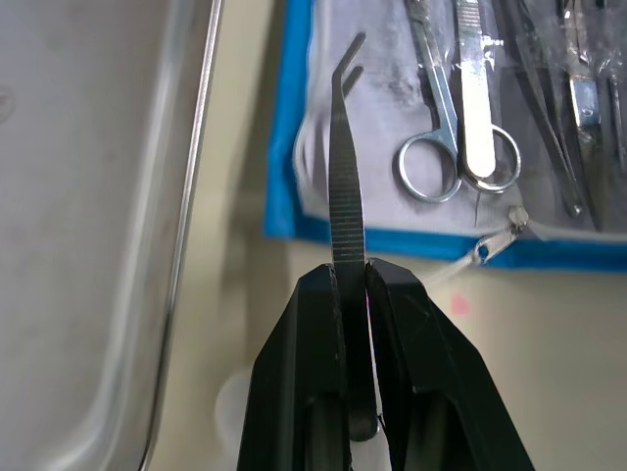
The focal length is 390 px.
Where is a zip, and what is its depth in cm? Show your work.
Location: (491, 245)
Opposite edges: (443, 282), (526, 213)
Apparent size = sqrt((526 - 443)^2 + (282 - 213)^2) = 108 px
True size: about 4.0 cm
Distance = focal length * true size / apparent size = 390 * 4.0 / 108 = 14.4 cm
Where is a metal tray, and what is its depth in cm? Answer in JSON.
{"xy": [105, 78], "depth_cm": 16.4}
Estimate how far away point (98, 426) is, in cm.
13.5
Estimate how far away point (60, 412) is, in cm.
13.9
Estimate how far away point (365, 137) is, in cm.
14.5
